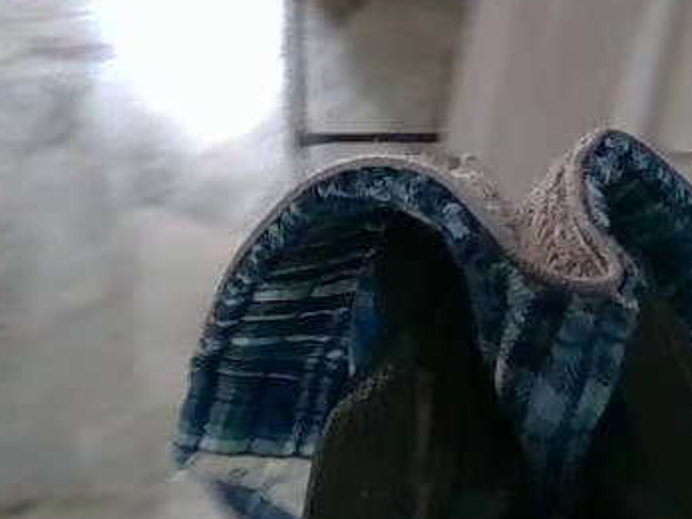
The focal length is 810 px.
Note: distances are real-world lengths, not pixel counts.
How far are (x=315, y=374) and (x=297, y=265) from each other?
0.69 inches

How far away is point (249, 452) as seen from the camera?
0.365ft

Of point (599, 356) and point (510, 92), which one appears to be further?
point (510, 92)

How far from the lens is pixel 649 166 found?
0.290 ft

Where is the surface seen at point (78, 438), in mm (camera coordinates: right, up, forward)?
(-298, -200, 981)

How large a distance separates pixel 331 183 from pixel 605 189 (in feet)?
0.095

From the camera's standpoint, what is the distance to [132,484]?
943 millimetres

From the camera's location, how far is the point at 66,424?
3.260 ft

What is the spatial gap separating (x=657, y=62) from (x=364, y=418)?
0.798 meters

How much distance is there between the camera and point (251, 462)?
11.2 centimetres

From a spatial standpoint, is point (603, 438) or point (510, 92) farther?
point (510, 92)

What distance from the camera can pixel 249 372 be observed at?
0.105 metres

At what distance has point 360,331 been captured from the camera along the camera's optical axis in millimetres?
97

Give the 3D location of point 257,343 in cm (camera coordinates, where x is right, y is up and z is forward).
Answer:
(-1.1, -1.0, 10.3)

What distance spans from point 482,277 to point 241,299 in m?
0.042

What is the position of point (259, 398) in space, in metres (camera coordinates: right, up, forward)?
(-0.011, -0.018, 0.107)

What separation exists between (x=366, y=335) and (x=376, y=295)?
0.021 m

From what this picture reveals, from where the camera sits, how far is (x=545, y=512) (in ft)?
0.202

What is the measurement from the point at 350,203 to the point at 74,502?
0.935 meters

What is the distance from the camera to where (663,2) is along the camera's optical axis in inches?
29.01
